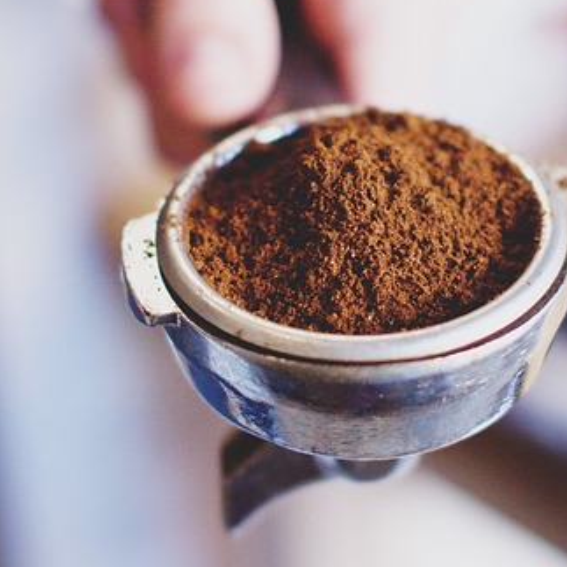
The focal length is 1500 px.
depth at the coffee grounds (cm) = 26.0
camera-nearest of the point at (404,65) and the portafilter basket = portafilter basket
distance from camera to the point at (362,255) (cm) = 25.6
the metal rim camera depth (cm) = 24.0
3D distance between the coffee grounds at pixel (364,225) and the portafilter basket at pixel (350,373) (cm) = 3.1
the point at (362,255) to the metal rim at pixel (353,344) dist (cm) = 2.1
depth at the point at (348,406) (cm) = 24.3
distance from camera to the point at (497,371) (cm) = 24.9
